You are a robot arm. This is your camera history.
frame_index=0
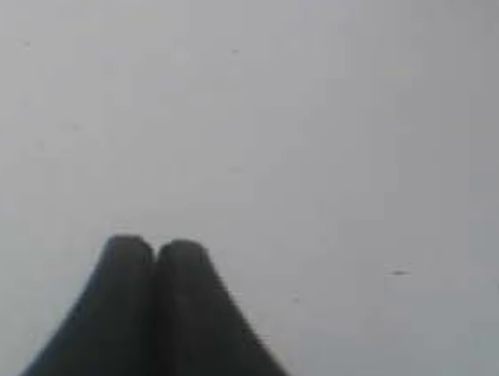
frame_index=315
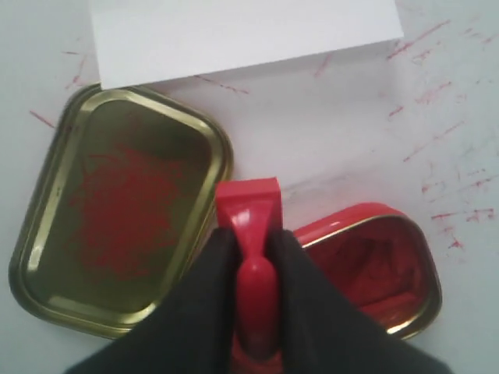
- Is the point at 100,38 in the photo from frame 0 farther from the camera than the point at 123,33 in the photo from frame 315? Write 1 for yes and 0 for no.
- 1
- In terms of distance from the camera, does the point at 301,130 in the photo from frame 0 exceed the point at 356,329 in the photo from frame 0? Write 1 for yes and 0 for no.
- 1
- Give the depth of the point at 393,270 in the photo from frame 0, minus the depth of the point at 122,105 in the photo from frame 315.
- 149 millimeters
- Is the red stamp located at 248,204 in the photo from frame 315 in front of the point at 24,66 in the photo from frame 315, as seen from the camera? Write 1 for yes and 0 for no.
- 1
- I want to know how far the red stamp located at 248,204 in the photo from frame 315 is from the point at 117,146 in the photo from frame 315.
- 111 millimeters
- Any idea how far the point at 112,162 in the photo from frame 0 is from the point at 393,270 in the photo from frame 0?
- 120 millimeters
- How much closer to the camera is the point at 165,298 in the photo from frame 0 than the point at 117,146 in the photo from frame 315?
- 102 millimeters
